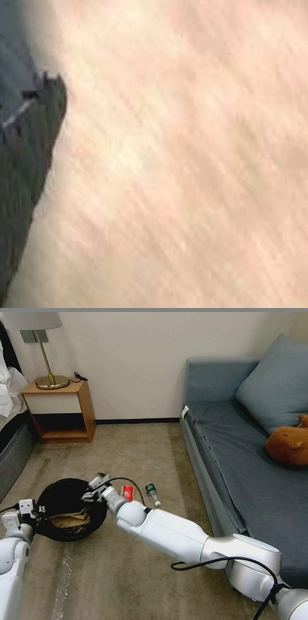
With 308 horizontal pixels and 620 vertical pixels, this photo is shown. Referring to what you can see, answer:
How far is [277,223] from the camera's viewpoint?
1.833 ft

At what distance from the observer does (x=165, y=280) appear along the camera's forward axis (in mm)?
497

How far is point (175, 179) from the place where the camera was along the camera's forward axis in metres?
0.568

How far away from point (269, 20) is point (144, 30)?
20.8cm

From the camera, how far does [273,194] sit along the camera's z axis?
0.581m

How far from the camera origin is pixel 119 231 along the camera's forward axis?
1.705 ft

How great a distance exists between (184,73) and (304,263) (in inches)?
9.66

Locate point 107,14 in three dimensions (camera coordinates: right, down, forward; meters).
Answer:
(-0.061, -0.143, 0.708)

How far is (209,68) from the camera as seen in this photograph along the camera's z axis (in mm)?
687

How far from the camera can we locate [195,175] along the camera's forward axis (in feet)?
1.893

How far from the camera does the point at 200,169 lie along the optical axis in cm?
58.3

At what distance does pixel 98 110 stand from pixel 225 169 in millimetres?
155

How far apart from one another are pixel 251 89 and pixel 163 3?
16.8 centimetres

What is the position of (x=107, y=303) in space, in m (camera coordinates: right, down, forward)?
(-0.038, 0.098, 0.476)

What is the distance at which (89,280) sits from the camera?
0.485 meters

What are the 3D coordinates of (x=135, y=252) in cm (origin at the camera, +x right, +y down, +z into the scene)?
(-1.6, 7.0, 50.9)
